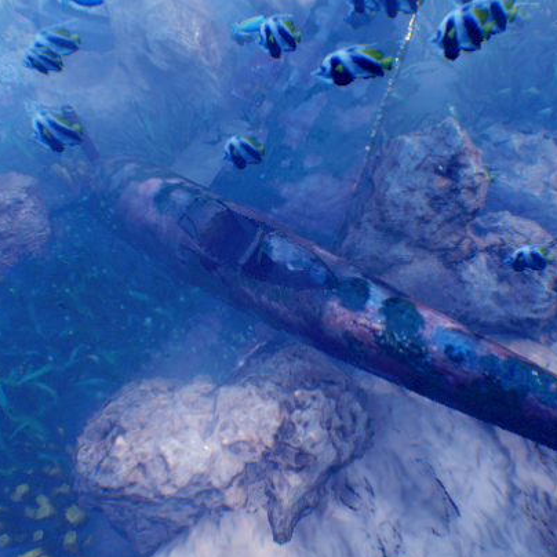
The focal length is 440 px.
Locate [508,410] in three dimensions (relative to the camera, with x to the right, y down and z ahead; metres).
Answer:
(1.99, 1.12, 3.95)

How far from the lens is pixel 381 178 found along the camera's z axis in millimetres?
5625

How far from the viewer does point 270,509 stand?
4771 millimetres

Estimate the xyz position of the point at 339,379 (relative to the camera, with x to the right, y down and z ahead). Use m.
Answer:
(0.74, 1.21, 5.49)

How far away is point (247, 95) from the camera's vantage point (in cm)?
948

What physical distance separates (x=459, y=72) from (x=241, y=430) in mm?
7755

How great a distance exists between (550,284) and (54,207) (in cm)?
861

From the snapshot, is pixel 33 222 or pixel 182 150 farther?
pixel 182 150

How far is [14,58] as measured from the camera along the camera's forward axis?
11.8 metres

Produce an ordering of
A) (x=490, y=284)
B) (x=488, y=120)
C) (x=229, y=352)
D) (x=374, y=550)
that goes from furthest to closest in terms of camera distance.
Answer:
(x=488, y=120), (x=229, y=352), (x=490, y=284), (x=374, y=550)

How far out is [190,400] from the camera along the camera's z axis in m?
5.05

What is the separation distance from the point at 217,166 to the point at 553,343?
736 cm

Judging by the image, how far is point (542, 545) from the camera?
14.2 ft

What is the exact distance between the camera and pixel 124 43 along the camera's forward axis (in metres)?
9.37

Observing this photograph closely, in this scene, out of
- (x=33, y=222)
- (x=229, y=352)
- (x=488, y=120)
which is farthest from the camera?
(x=488, y=120)

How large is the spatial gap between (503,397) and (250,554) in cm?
289

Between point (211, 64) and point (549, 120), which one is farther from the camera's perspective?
point (211, 64)

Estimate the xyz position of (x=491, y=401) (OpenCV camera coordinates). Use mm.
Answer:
(1877, 1070, 4005)

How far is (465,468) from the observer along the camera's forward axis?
186 inches

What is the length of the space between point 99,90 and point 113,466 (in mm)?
8804

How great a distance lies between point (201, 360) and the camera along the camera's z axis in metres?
6.44

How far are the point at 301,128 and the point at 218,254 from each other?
2.92 metres

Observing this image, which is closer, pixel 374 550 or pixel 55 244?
pixel 374 550
